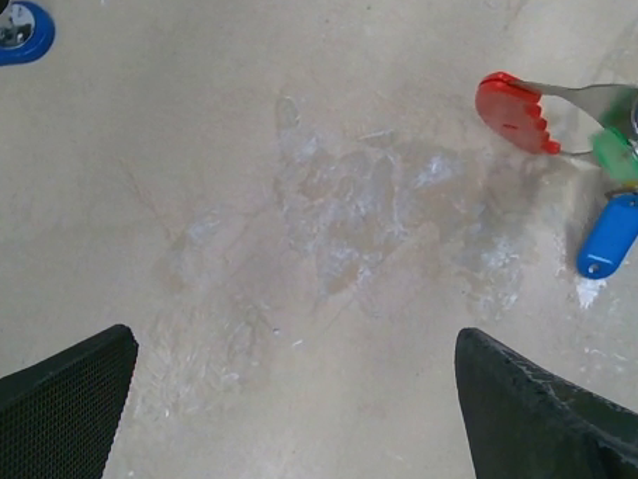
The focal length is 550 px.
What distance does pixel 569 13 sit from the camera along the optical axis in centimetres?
31.7

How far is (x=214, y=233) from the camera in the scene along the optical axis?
11.99 inches

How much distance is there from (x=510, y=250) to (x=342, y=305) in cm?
9.6

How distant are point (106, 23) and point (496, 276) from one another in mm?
271

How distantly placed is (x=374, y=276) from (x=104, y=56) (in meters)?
0.205

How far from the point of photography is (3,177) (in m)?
0.316

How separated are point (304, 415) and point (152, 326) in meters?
0.095

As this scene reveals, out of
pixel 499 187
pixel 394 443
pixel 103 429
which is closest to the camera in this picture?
pixel 103 429

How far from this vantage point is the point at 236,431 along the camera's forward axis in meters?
0.286

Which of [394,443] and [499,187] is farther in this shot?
[499,187]

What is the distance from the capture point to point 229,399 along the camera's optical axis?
0.289 meters

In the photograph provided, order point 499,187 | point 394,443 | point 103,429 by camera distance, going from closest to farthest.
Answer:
point 103,429 < point 394,443 < point 499,187

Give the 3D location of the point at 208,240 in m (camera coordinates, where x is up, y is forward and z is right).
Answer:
(-0.001, 0.304, -0.061)

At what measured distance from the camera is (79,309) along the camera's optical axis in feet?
0.988

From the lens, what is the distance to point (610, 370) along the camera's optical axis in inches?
11.11

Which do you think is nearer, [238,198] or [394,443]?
[394,443]

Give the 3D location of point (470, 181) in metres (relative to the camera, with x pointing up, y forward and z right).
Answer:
(0.032, 0.303, 0.084)

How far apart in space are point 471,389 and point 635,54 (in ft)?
0.891

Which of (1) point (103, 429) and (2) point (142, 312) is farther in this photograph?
(2) point (142, 312)

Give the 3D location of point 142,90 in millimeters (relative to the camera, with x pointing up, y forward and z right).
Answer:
(87, 321, -103)

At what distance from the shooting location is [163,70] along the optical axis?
1.058ft

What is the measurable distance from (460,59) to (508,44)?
1.15 inches

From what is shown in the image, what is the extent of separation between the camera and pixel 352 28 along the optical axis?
0.321m
